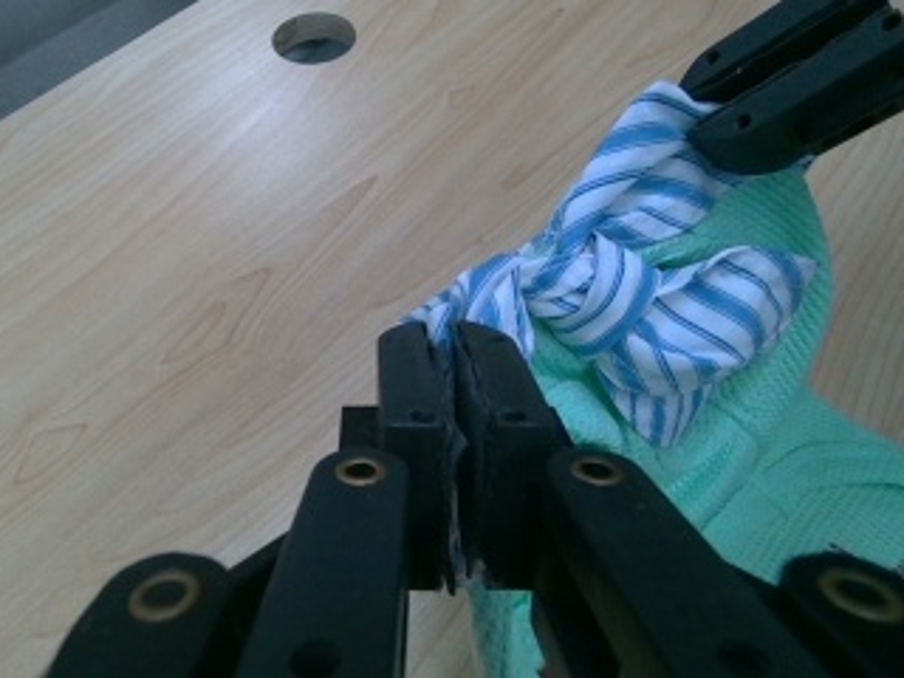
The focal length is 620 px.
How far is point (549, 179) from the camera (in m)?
0.29
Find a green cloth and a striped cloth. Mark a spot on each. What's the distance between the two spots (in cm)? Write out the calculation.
Green cloth: at (789, 484), depth ≈ 20.4 cm
Striped cloth: at (668, 326), depth ≈ 11.7 cm
Offset in the image plane ≈ 9.7 cm
Depth offset = 20.4 - 11.7 = 8.7 cm
Distance = sqrt(offset in the image plane^2 + depth offset^2) = sqrt(9.7^2 + 8.7^2) = 13.0 cm
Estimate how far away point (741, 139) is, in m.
0.13
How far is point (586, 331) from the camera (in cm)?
11.4
